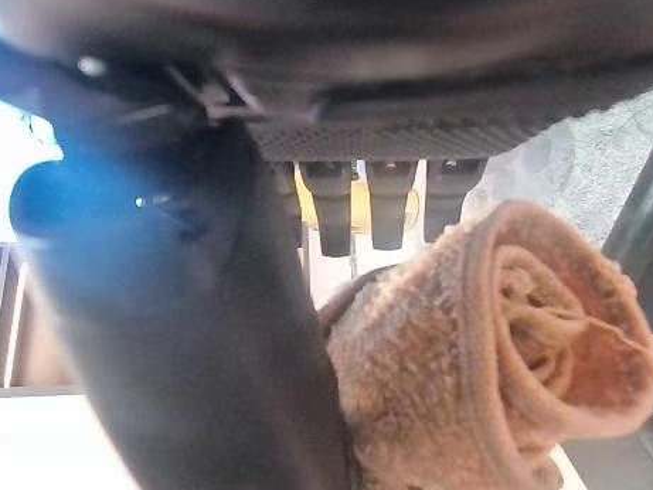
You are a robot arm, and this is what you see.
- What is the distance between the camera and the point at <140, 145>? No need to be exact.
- 5 centimeters.
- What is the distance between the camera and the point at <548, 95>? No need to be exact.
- 5 centimeters.
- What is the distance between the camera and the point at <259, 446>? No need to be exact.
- 7 centimeters.
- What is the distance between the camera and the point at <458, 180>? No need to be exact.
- 11 centimeters.
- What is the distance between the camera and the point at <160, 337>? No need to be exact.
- 6 centimeters.
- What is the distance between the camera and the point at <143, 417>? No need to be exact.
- 6 centimeters.
